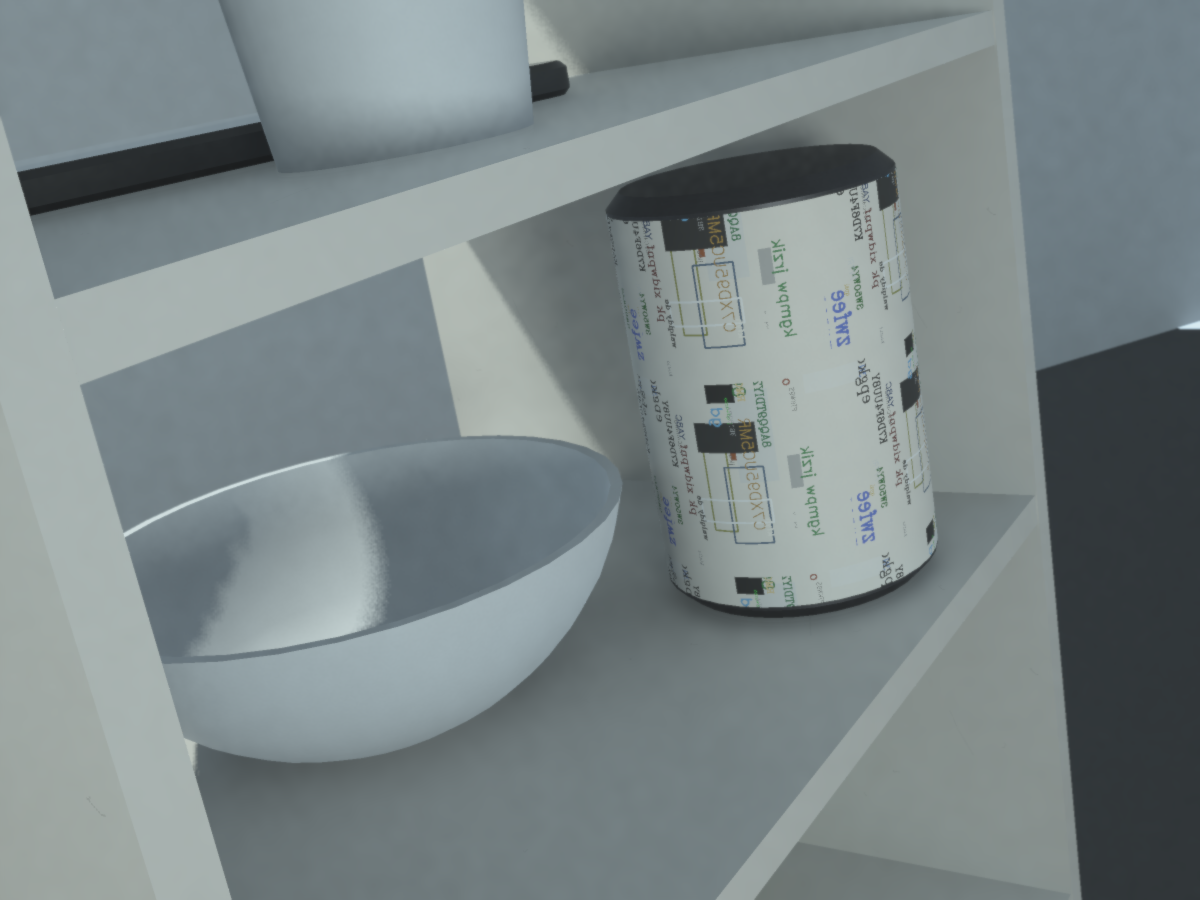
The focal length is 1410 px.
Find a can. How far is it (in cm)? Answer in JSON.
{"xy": [778, 377], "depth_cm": 33.6}
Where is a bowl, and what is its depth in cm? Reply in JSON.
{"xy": [367, 573], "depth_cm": 40.1}
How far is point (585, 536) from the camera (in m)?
0.311
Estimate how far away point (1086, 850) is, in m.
2.074
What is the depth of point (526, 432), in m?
0.505
